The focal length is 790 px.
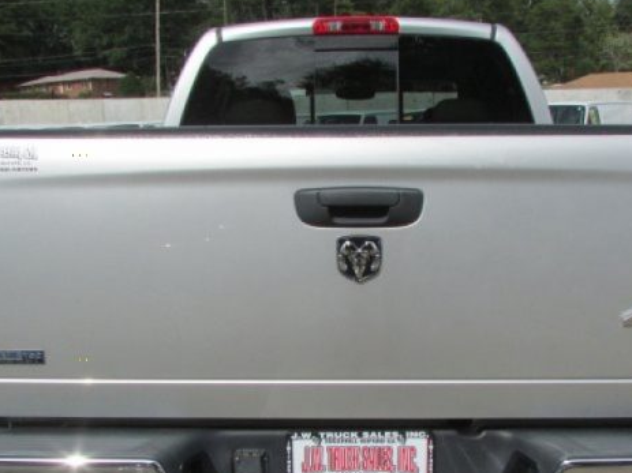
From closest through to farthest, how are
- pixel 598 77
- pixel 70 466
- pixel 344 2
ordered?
pixel 70 466, pixel 598 77, pixel 344 2

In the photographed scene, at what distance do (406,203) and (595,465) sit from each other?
2.62 feet

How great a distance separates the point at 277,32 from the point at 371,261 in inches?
79.5

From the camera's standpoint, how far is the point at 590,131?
199 centimetres

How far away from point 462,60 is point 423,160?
2136 mm

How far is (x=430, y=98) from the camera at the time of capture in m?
4.37

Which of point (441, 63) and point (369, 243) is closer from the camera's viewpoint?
point (369, 243)

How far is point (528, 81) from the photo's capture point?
3686 millimetres

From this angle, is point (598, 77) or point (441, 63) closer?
point (441, 63)

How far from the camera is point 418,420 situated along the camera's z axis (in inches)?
82.1

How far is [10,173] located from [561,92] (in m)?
39.7

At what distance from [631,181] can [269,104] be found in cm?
201

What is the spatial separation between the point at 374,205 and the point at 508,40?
2150 mm

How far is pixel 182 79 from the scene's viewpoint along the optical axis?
372 cm

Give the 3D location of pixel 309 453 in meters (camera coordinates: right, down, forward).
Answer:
(-0.02, 0.59, 2.10)

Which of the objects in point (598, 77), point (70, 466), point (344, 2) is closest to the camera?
point (70, 466)

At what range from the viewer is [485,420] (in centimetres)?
208

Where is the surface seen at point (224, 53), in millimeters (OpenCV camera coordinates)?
(-429, -860, 3802)

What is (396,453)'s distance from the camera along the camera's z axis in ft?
6.86

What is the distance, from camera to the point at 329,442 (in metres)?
2.10

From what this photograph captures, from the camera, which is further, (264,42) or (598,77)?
(598,77)

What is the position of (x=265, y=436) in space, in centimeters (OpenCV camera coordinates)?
(-14, 55, 211)

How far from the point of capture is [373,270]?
1997 millimetres
